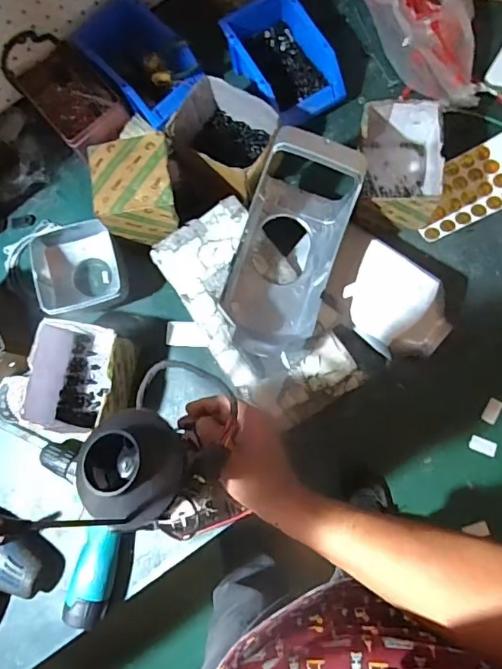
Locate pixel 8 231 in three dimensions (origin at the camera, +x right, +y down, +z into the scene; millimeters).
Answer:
(-389, -165, 782)

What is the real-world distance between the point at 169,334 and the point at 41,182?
0.327 metres

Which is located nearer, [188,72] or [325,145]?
[325,145]

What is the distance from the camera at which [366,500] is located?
1.257 m

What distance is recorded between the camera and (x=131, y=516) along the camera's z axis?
41.4 centimetres

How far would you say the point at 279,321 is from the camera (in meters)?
0.637

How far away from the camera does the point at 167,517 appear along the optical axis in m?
0.488

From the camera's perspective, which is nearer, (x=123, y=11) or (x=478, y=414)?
(x=123, y=11)

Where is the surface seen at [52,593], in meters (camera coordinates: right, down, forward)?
(-0.273, 0.355, 0.670)

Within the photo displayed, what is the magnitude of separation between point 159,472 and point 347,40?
28.56 inches

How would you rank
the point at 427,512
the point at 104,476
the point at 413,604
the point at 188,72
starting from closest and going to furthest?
the point at 413,604
the point at 104,476
the point at 188,72
the point at 427,512

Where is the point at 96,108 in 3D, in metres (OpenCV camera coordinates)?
(-0.247, -0.362, 0.782)

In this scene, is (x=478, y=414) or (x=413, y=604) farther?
(x=478, y=414)

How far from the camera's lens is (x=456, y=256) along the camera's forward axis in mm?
696

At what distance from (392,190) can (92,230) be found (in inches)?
18.31

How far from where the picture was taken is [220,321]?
657 millimetres

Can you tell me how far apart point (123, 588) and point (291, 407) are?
345mm

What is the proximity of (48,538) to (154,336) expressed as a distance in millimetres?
320

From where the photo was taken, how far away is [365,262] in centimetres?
66.5

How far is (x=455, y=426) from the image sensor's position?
1331 mm

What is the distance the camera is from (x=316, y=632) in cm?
38.3

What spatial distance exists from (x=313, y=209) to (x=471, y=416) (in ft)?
2.991

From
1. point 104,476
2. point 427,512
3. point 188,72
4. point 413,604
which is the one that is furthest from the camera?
point 427,512
